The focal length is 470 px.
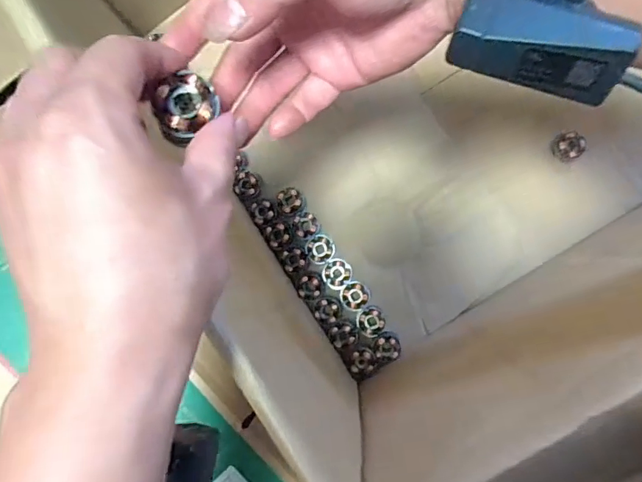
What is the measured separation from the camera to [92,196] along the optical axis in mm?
149

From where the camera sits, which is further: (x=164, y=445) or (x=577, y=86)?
(x=577, y=86)

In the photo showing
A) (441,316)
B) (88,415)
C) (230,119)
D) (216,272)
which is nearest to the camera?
(88,415)

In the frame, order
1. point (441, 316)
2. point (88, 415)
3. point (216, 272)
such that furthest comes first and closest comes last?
point (441, 316)
point (216, 272)
point (88, 415)

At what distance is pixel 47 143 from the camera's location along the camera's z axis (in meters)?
0.14

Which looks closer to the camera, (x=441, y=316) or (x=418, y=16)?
(x=418, y=16)

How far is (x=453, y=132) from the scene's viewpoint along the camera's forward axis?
0.49 m

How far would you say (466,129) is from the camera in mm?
494

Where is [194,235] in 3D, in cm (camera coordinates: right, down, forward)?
(-4.4, -0.2, 16.5)

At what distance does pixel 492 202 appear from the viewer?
0.50 meters

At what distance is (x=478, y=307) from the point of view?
0.48 meters

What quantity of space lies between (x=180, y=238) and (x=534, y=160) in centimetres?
44.4

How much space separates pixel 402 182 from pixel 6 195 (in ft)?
1.33

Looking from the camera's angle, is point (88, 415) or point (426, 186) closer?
point (88, 415)

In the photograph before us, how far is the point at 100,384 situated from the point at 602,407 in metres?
0.21

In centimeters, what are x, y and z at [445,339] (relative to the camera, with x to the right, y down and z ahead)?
(11.7, 9.2, 44.1)

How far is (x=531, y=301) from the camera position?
1.305 feet

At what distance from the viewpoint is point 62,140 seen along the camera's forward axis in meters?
0.14

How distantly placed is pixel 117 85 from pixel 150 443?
11.7cm

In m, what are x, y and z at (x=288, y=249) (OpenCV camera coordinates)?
(-0.034, 0.009, 0.489)

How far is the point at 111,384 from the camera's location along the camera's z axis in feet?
0.47

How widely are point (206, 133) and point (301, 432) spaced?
14.5 centimetres
